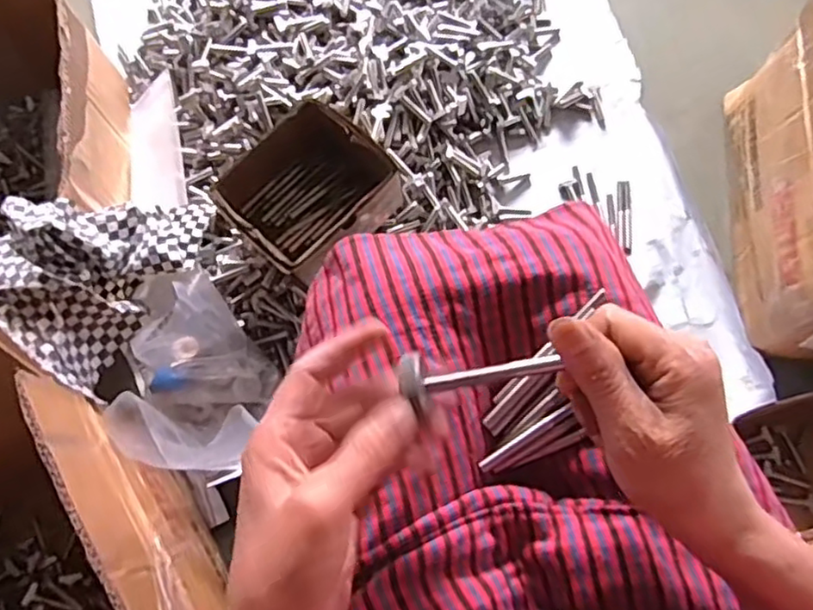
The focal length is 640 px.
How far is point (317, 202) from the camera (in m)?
0.628
